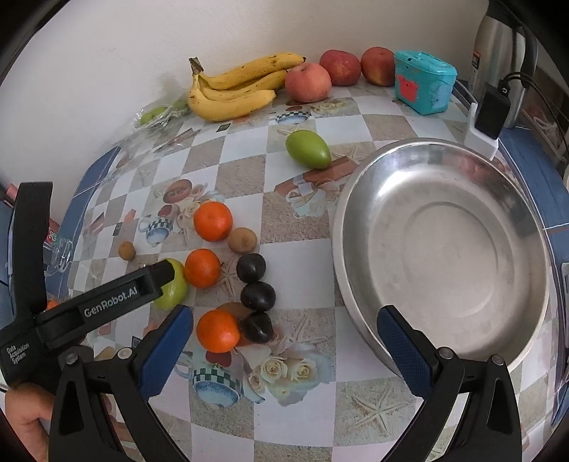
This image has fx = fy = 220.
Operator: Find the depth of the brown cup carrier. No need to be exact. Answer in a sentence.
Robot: I don't see a brown cup carrier.
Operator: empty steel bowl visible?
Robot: Yes
